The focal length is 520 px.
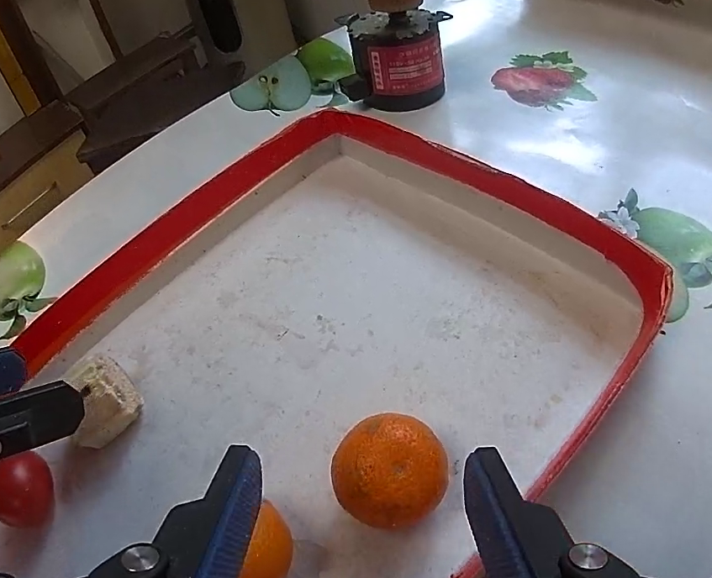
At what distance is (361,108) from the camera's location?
0.334 meters

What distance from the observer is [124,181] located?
300 mm

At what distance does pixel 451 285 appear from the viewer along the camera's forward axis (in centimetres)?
21.9

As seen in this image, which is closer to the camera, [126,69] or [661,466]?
[661,466]

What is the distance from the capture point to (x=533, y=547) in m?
0.078

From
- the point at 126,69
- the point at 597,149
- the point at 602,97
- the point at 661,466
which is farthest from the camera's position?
the point at 126,69

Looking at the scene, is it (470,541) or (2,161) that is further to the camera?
(2,161)

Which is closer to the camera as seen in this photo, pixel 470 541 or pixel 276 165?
pixel 470 541

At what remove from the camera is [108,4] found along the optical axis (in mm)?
1615

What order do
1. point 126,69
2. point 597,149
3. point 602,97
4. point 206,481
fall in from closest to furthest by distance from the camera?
point 206,481 < point 597,149 < point 602,97 < point 126,69

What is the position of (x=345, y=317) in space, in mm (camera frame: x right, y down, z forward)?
(-5, 12, 218)

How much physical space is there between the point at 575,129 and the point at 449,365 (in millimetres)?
181

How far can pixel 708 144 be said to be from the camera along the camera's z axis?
257mm

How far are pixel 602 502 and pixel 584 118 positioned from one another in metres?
0.233

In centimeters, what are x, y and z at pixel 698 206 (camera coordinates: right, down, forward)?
(17.9, -4.7, 22.7)

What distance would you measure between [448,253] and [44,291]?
0.757 ft

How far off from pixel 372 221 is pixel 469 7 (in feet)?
0.976

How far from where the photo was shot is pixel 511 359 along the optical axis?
190 mm

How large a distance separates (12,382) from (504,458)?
0.194 metres

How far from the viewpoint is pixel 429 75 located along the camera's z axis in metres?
0.308

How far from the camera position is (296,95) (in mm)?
344

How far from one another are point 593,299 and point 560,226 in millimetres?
34

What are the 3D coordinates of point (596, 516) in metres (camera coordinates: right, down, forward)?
(0.081, 0.075, 0.148)
